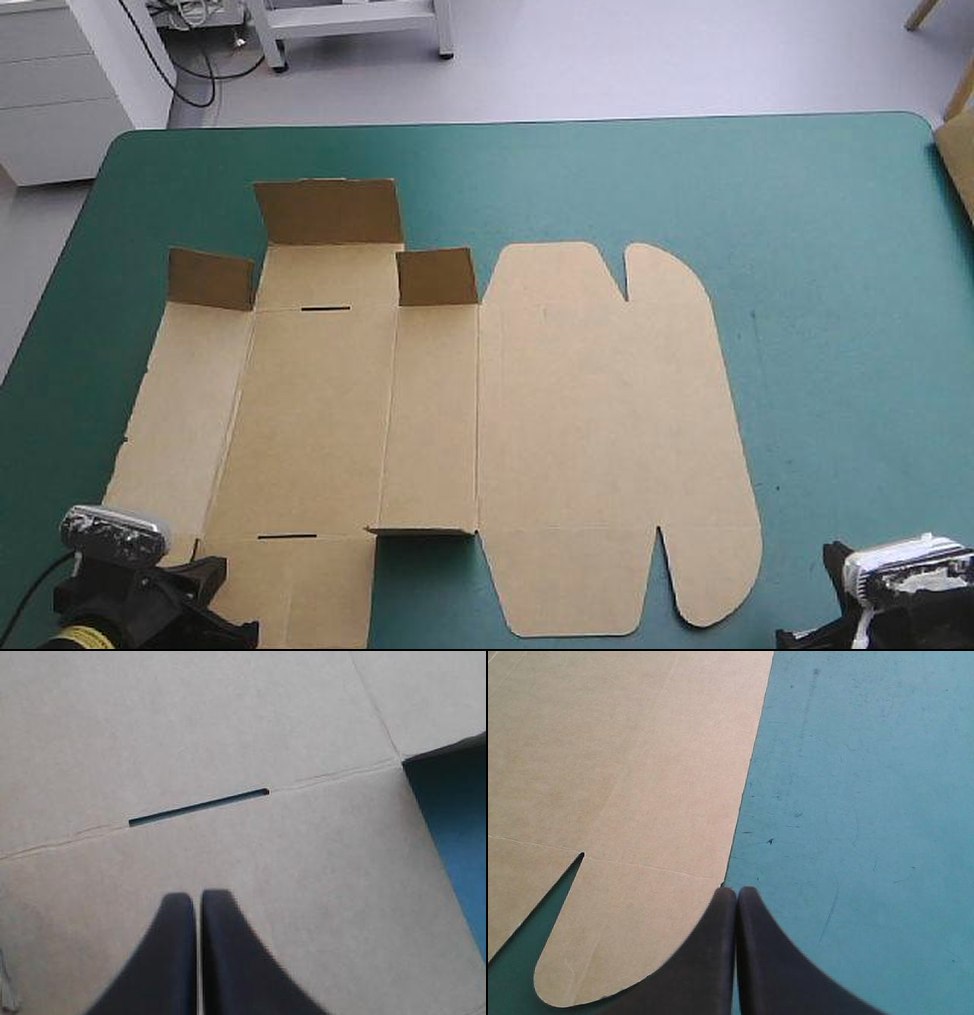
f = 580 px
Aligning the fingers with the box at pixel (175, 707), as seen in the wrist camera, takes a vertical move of 1.4cm up.
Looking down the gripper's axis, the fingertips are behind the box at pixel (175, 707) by 14.2cm.
